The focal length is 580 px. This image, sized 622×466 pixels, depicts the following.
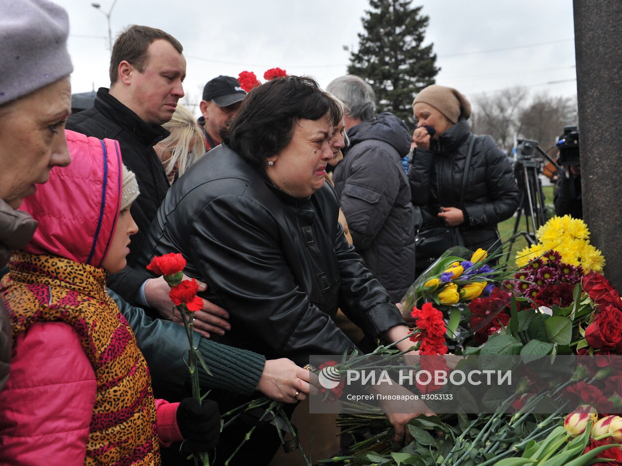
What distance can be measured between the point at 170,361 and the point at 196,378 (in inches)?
8.5

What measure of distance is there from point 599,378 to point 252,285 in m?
1.00

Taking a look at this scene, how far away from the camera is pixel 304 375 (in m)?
1.70

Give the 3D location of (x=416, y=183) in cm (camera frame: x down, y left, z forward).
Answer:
(-35, -73, 403)

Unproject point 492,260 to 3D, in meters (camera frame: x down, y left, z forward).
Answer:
(0.11, -0.74, 2.35)

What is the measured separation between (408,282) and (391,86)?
31188 millimetres

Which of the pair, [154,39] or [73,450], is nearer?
[73,450]

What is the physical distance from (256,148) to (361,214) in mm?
1646

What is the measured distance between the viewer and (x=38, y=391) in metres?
1.06

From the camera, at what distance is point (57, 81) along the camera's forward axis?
1.03 metres

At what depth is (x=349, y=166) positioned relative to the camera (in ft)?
11.9

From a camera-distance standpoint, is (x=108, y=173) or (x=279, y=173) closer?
(x=108, y=173)

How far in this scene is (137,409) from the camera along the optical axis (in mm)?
1313

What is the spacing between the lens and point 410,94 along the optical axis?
3224 centimetres

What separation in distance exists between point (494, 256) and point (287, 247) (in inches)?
29.5

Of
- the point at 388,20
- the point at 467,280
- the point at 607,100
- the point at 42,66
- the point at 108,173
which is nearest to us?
the point at 42,66

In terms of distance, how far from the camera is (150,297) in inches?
75.0

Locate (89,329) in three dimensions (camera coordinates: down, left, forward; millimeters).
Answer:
(197, 451, 1175)

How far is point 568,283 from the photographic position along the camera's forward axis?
6.99 ft

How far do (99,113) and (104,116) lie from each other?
0.03m

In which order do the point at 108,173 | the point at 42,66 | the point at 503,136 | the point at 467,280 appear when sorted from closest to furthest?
1. the point at 42,66
2. the point at 108,173
3. the point at 467,280
4. the point at 503,136

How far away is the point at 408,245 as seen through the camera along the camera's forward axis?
3740mm

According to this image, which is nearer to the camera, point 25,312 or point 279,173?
point 25,312
